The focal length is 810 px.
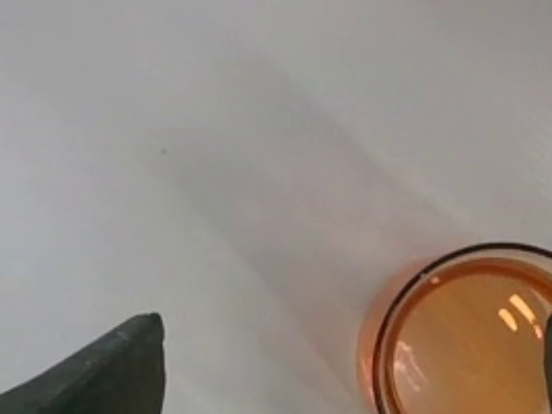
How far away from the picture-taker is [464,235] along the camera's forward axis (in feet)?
1.133

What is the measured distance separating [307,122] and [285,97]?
0.051 ft

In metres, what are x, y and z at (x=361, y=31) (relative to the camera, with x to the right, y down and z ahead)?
(0.040, -0.081, 0.367)

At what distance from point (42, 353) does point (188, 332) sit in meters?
0.066

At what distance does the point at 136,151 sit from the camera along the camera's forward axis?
0.373 metres

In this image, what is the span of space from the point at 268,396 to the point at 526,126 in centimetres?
16.5

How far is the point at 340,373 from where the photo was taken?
344 millimetres

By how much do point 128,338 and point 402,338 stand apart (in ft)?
0.741

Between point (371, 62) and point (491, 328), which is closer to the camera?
point (491, 328)

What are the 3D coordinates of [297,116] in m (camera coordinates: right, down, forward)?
(0.011, -0.042, 0.365)

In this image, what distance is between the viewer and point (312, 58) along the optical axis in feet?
1.209

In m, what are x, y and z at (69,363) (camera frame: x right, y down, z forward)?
(-0.030, 0.022, 0.119)

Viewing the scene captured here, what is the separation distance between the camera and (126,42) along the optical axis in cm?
38.2

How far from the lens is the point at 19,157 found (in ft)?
1.249

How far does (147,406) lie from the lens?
0.456ft

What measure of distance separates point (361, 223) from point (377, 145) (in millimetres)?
36

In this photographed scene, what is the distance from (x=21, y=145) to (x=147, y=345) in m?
0.265

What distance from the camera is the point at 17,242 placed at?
1.227 ft

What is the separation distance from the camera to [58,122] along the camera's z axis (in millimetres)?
381
